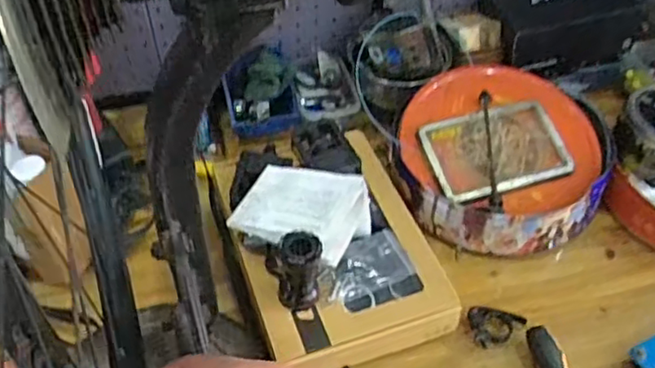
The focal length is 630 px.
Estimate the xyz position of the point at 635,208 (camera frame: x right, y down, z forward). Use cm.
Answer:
(41.3, 3.2, 84.3)

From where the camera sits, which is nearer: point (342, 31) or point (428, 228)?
point (428, 228)

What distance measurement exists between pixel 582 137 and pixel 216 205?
0.521 metres

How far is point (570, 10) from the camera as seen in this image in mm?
997

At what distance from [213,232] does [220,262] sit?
5.0 centimetres

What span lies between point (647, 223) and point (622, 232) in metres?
0.037

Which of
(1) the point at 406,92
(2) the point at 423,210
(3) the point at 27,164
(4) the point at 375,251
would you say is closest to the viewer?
(3) the point at 27,164

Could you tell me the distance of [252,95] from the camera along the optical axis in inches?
38.66

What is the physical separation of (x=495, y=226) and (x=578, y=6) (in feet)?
1.426

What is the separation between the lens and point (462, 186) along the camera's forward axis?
845 mm

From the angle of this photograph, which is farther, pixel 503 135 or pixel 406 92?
pixel 406 92

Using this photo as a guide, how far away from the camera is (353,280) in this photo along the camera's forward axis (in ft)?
2.440

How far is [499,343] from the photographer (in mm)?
745

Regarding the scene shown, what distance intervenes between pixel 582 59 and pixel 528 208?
315mm

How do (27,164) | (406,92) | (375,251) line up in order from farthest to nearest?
(406,92) > (375,251) > (27,164)

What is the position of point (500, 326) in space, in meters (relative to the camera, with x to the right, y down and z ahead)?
(0.209, 0.173, 0.758)

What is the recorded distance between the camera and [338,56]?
1.017 metres

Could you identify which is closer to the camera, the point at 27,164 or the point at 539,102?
the point at 27,164

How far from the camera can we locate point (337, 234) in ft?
2.313

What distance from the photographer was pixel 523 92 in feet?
2.929

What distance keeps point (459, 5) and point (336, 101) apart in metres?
0.262

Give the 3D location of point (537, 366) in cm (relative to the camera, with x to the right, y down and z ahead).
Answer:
(24.3, 21.2, 72.9)

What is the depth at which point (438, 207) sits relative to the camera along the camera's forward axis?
817 millimetres
